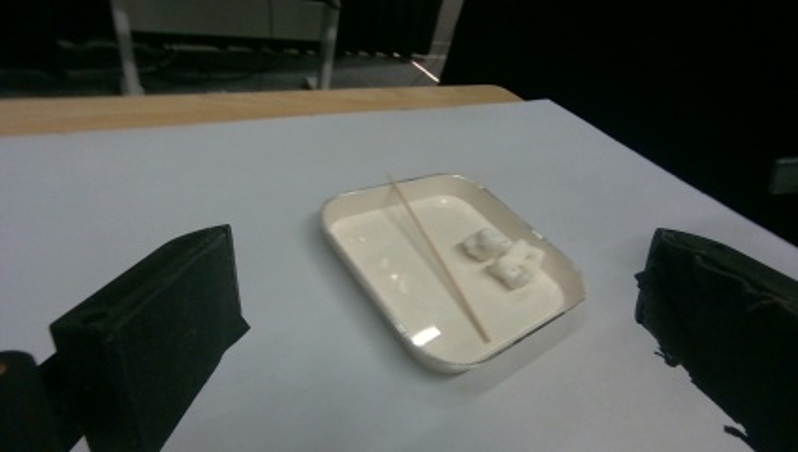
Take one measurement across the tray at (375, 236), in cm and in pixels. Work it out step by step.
Actual size: about 14.4 cm
Edges: (401, 183), (516, 342)
Size in pixels = sqrt((516 - 401)^2 + (342 - 183)^2) = 196 px
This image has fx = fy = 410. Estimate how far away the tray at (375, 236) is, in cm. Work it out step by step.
Distance from the camera = focal length * actual size / size in pixels = 410 * 14.4 / 196 = 30.1 cm
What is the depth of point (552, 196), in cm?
40.0
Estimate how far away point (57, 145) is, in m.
0.28
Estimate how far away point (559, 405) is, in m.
0.22
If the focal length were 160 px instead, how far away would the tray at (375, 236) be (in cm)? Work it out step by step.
Distance from the camera = focal length * actual size / size in pixels = 160 * 14.4 / 196 = 11.8 cm
